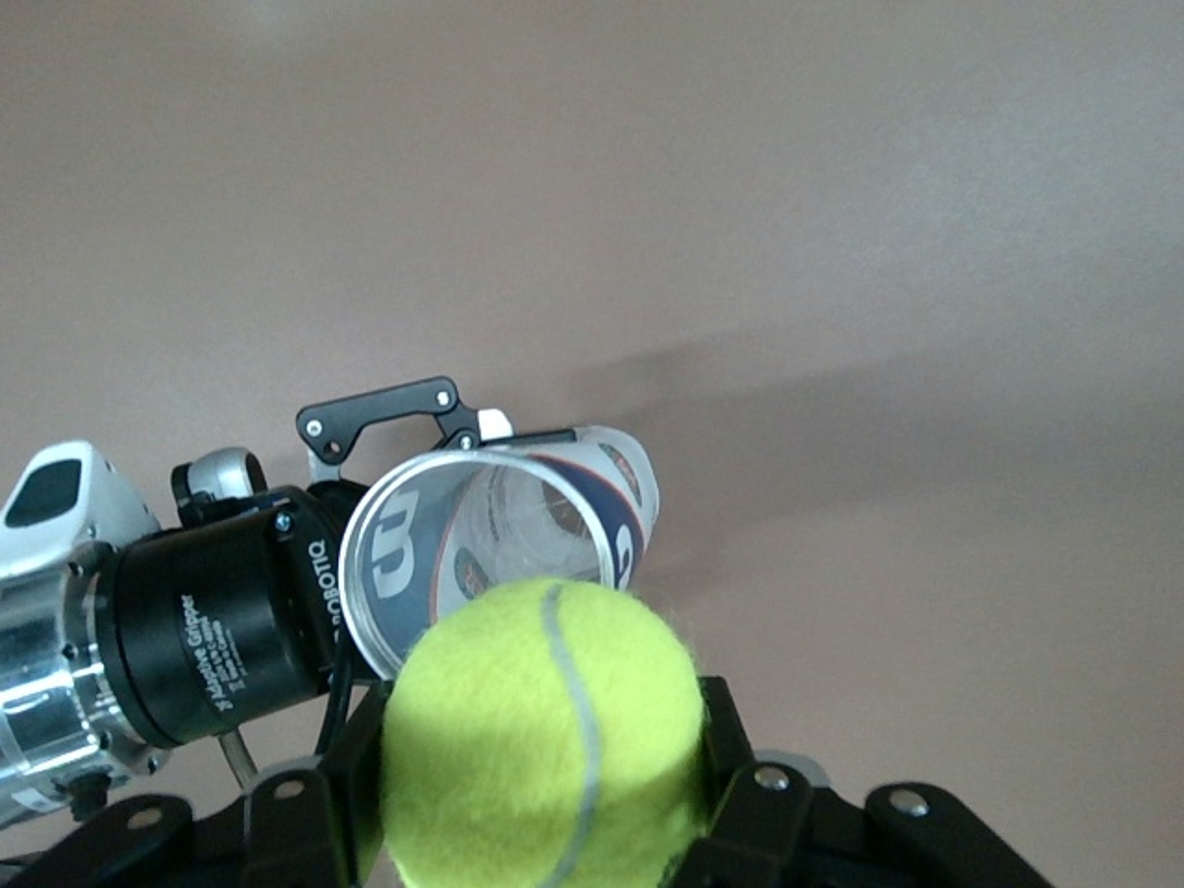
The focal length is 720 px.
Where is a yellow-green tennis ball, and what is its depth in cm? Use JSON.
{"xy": [548, 731], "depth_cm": 12.2}
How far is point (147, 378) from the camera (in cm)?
46.2
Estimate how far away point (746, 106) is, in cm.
38.8
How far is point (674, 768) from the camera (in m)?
0.12
